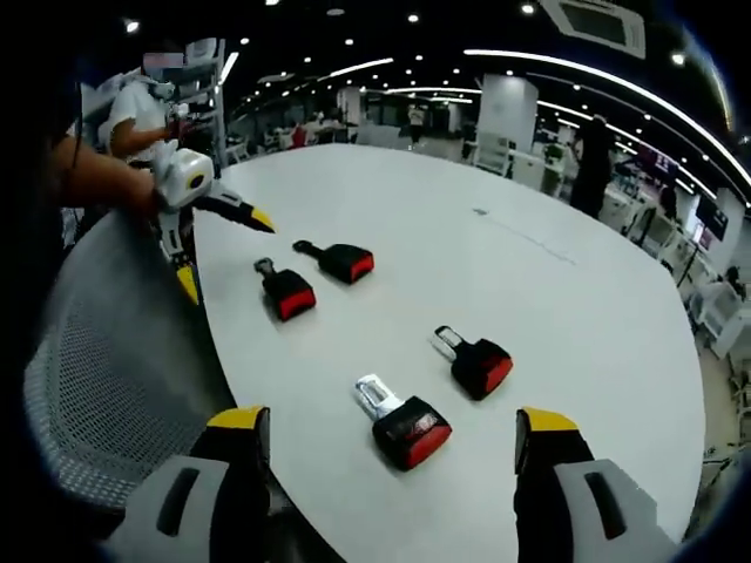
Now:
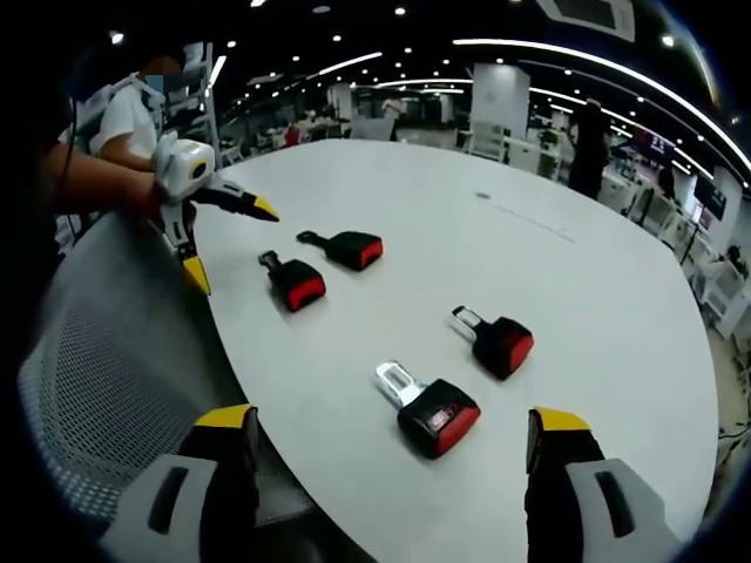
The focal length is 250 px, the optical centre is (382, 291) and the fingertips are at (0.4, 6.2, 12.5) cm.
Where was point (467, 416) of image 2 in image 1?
[438, 434]
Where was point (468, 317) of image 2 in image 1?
[450, 336]
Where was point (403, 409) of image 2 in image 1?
[377, 422]
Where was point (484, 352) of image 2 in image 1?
[461, 372]
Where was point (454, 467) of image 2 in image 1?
[424, 480]
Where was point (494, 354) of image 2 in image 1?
[471, 375]
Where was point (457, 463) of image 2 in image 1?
[427, 477]
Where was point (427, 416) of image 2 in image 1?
[399, 430]
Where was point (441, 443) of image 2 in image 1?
[412, 457]
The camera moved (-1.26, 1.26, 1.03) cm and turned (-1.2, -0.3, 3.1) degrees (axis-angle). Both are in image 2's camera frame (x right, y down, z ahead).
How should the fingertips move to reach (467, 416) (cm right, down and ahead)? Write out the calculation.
In image 1: (438, 434)
Lens distortion: too large to triangulate
Depth ≈ 16.3 cm
Right of the camera ≈ 6.4 cm
Down from the camera ≈ 9.4 cm
From the fingertips = (right, down, depth) - fingertips = (6.4, 9.4, 16.3) - (0.4, 6.2, 12.5) = (6.0, 3.2, 3.8) cm
Between the fingers? no
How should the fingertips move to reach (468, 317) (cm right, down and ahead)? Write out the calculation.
In image 1: (450, 336)
Lens distortion: too large to triangulate
Depth ≈ 25.4 cm
Right of the camera ≈ 9.2 cm
Down from the camera ≈ 2.7 cm
From the fingertips = (right, down, depth) - fingertips = (9.2, 2.7, 25.4) - (0.4, 6.2, 12.5) = (8.8, -3.5, 12.9) cm
Between the fingers? no
